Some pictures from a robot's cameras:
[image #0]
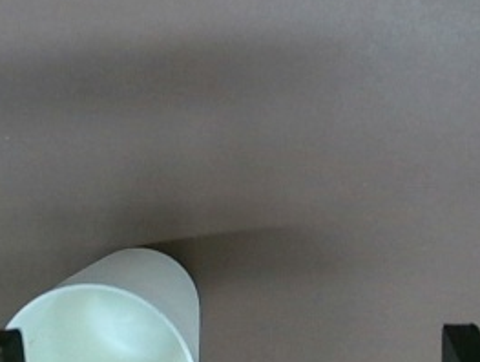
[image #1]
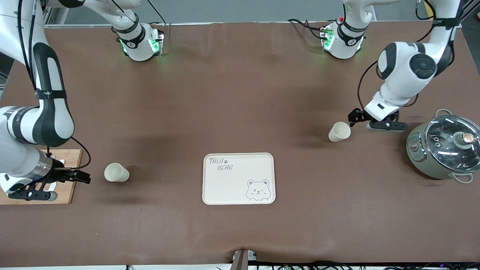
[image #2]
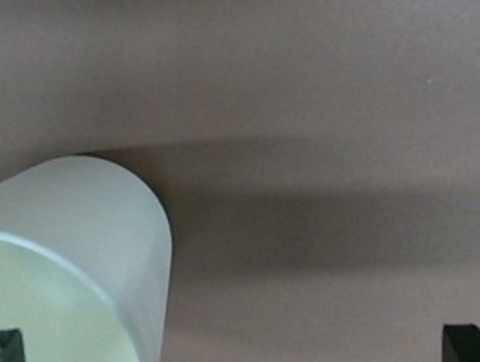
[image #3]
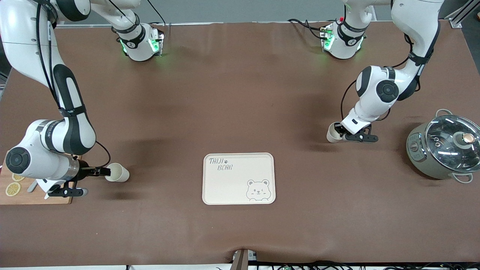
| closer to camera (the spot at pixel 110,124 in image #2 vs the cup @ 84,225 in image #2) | the cup @ 84,225 in image #2 |
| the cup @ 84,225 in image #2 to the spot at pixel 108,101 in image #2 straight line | 2.4 inches |
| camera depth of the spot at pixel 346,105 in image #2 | 8.5 inches |
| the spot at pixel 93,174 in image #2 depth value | 8.3 inches |
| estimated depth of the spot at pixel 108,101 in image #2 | 8.7 inches |
